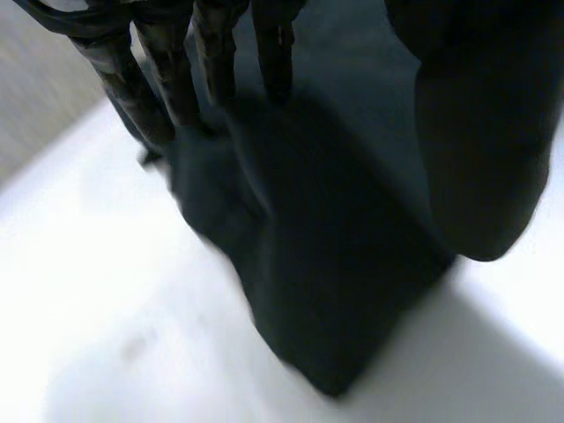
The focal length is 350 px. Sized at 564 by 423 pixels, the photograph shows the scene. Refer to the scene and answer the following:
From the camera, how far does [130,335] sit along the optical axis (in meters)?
0.236

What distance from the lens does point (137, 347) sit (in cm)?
22.8

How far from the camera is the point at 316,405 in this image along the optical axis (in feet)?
0.550

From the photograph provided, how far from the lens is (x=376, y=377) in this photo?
0.516 ft

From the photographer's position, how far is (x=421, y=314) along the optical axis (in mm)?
166

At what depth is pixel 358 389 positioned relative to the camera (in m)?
0.158

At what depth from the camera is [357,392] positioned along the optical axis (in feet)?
0.515

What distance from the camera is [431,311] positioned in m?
0.165
